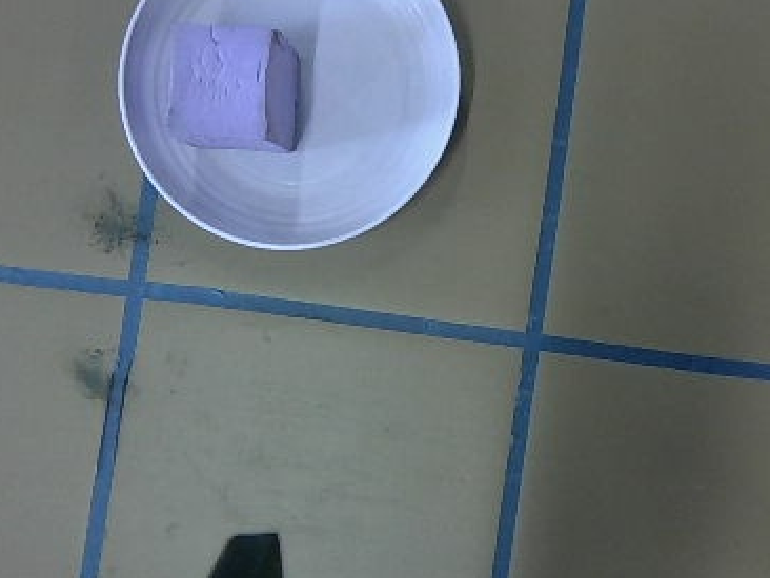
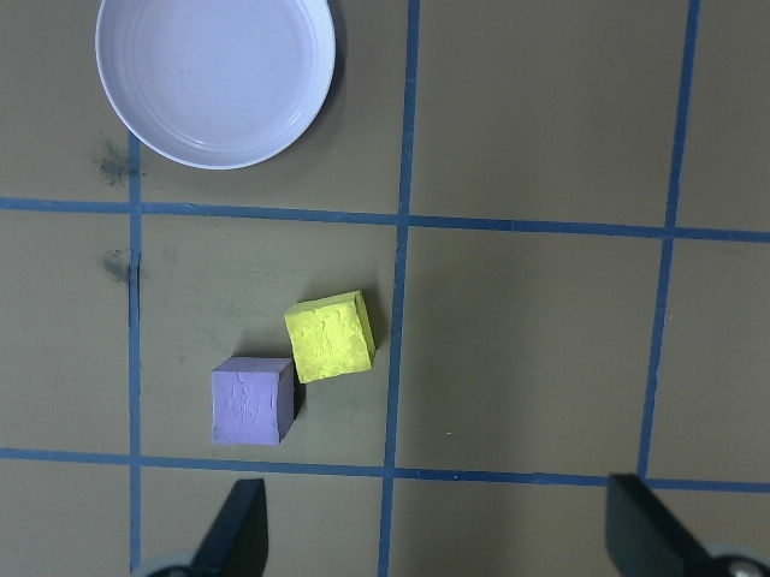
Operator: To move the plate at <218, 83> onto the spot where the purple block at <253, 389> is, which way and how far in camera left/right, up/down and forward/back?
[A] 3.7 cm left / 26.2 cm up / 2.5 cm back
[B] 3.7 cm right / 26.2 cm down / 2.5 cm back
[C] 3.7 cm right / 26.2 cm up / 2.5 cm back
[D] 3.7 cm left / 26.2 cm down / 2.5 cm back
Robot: B
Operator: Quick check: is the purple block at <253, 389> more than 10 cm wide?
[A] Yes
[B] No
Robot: B
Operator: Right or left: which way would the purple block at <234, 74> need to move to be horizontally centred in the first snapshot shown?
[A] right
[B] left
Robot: A
